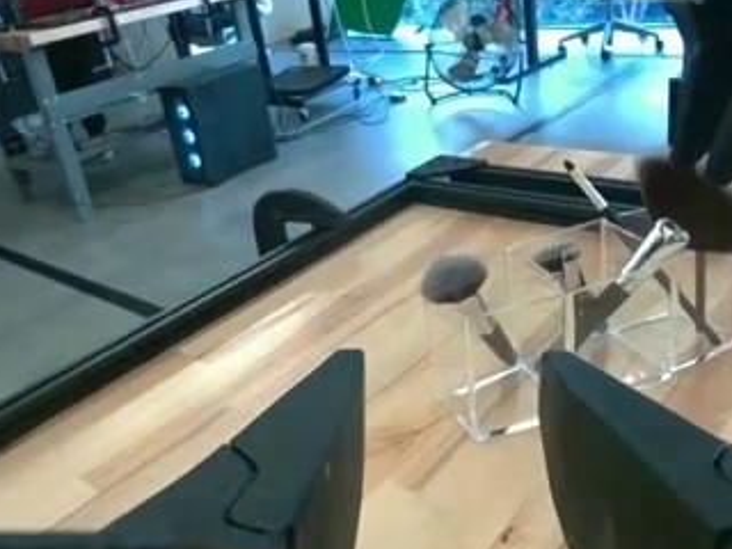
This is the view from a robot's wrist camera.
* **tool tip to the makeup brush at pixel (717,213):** 29.7 cm
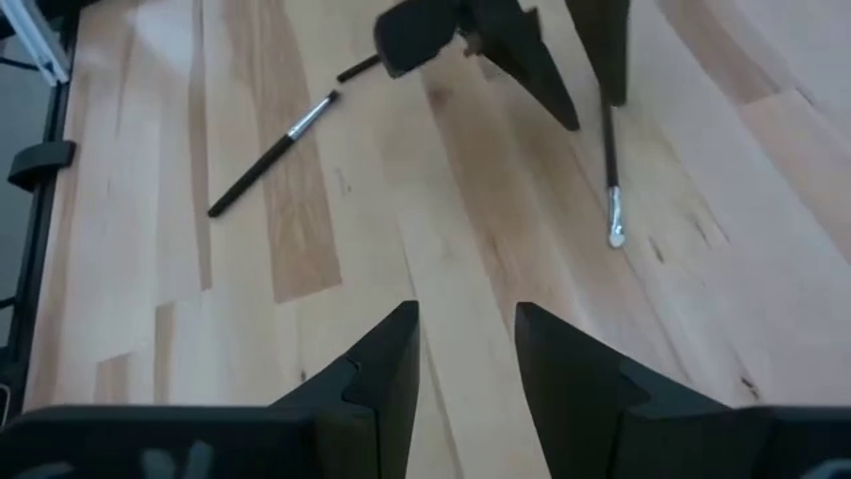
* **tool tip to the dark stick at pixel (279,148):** 25.1 cm
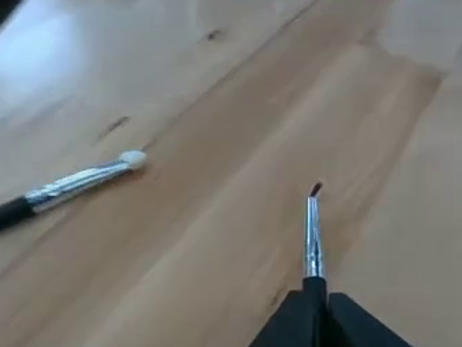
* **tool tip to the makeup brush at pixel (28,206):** 9.3 cm
